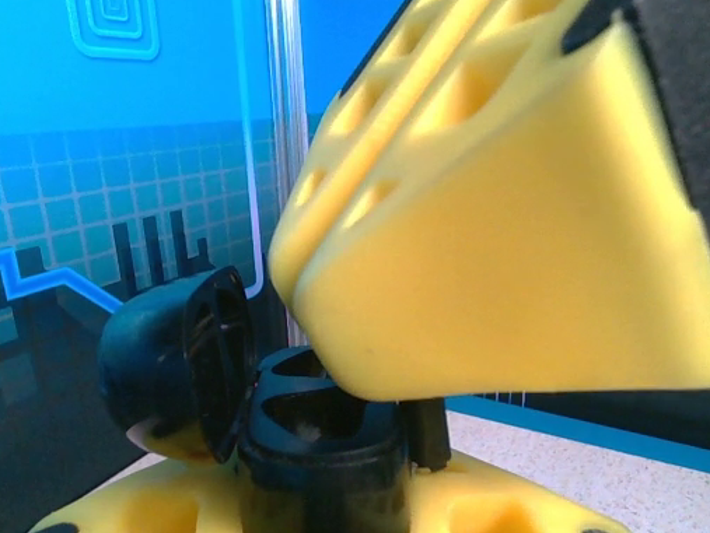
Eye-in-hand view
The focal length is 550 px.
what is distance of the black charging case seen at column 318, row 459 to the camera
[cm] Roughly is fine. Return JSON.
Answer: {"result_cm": 6}
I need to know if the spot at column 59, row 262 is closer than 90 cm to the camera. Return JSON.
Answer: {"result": true}
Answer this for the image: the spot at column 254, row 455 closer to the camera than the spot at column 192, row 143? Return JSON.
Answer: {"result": true}
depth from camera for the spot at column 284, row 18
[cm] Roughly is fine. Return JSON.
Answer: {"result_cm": 79}
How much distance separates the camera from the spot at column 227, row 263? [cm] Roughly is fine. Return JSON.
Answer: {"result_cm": 78}
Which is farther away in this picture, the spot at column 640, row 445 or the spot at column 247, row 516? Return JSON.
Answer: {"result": "spot at column 640, row 445"}
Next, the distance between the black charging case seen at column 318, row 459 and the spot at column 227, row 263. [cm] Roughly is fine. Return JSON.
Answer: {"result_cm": 74}
